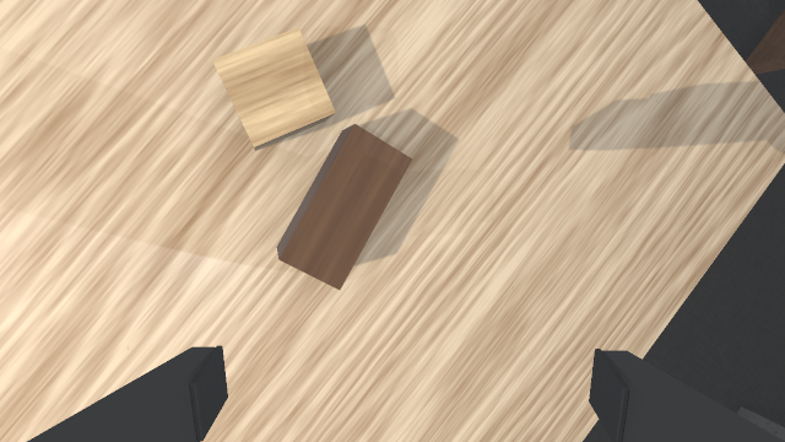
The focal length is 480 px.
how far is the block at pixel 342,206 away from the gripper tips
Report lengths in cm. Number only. 17.9
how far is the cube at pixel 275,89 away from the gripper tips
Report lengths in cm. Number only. 19.8
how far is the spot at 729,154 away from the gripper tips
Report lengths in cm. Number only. 41.5
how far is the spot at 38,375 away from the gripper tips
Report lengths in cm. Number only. 28.7
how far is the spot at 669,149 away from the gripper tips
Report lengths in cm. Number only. 36.7
